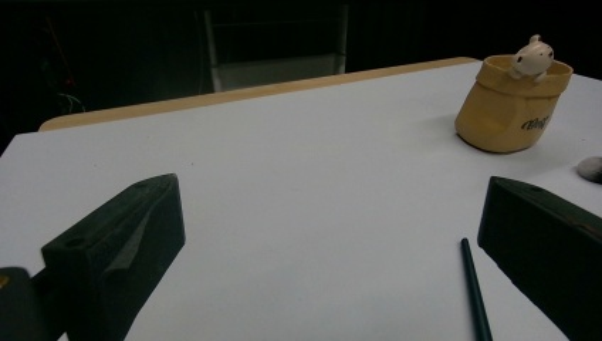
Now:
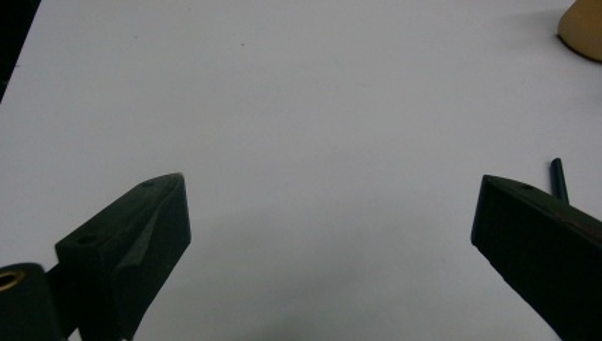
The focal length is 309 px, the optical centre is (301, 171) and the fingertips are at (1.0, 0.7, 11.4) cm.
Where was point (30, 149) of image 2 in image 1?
out of view
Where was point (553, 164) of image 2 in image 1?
[461, 243]
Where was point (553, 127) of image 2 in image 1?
[459, 210]
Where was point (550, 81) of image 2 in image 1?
[455, 172]
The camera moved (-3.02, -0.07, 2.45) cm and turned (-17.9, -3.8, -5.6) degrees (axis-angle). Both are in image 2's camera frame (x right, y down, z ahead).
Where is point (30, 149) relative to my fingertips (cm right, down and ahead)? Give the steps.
Same point in image 1: out of view, so can't triangulate
Estimated depth ≈ 17.6 cm
Right of the camera ≈ -15.6 cm
Down from the camera ≈ -1.2 cm
Offset = (right, down, depth) - fingertips = (-15.6, -1.2, 17.6) - (1.0, 0.7, 11.4) = (-16.6, -1.9, 6.2) cm
If I closed now, would that point be between the fingertips? no
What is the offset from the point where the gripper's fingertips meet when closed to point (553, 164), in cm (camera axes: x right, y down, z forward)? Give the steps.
Same point in image 1: (461, 243)
Lens distortion: small
With the camera's turn undone = (461, 243) rotated by (17.9, 3.8, 5.6) degrees = (479, 162)
Parallax in x = 479 - 553 = -74 px
Pixels from centre = 479 - 301 = 178 px
Depth = (focal length × move right - pixels from centre × move ahead) / parallax = (309 × (-3.02) - 178 × 2.45) / (-74) = (-933.18 - 436.1) / (-74) = -1369.28 / (-74) = 18.5 cm
Right of the camera = (x - centre x) × depth / focal length = (553 - 301) × 18.5 / 309 = 15.1 cm
Down from the camera = (y - centre y) × depth / focal length = (164 - 171) × 18.5 / 309 = -0.4 cm
Offset = (right, down, depth) - fingertips = (15.1, -0.4, 18.5) - (1.0, 0.7, 11.4) = (14.1, -1.1, 7.1) cm
If I closed now, would that point be between the fingertips? no
